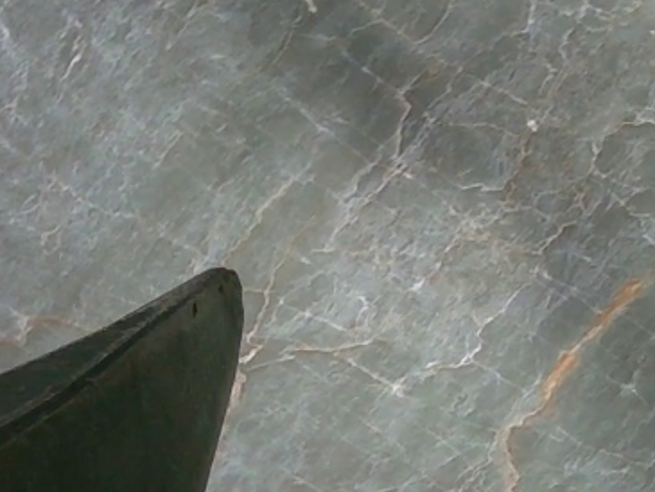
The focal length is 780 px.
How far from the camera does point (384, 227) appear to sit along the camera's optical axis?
0.238m

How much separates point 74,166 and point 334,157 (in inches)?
2.97

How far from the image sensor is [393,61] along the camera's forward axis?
216 millimetres

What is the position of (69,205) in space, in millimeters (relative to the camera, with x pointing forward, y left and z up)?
(247, 75, 13)

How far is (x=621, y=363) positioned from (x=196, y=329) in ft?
0.561

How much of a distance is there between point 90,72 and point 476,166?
0.112m

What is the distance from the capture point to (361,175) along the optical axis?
0.232 metres

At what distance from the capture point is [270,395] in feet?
0.883

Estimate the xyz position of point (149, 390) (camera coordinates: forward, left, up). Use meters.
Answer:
(0.112, 0.023, -0.019)

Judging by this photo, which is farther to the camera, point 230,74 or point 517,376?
point 517,376

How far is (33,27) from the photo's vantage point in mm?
225

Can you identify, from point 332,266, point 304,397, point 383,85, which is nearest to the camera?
point 383,85

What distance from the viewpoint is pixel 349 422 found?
0.887 feet

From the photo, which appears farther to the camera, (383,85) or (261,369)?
(261,369)

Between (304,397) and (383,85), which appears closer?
(383,85)

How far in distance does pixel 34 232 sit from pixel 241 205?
0.206ft

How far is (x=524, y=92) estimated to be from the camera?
0.707ft

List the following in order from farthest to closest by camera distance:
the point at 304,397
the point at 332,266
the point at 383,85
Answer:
the point at 304,397
the point at 332,266
the point at 383,85

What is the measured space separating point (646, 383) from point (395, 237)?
100 mm

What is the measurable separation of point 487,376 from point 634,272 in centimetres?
6.0

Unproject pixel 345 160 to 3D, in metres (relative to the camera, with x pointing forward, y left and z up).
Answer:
(0.231, -0.006, 0.025)

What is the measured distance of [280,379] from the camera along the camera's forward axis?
266 mm

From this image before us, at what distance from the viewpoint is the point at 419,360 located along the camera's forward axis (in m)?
0.257
